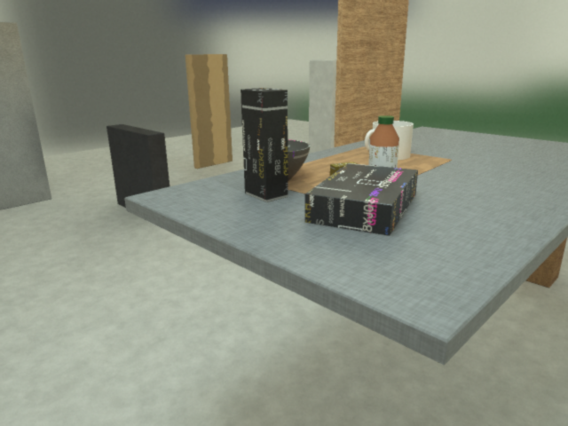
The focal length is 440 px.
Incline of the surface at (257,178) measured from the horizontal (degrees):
90 deg
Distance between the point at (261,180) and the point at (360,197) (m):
0.207 m
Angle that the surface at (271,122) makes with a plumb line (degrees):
0 deg
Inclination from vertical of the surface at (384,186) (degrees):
90 deg
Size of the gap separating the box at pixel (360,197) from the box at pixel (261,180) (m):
0.080 m
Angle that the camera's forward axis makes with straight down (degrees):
70 deg
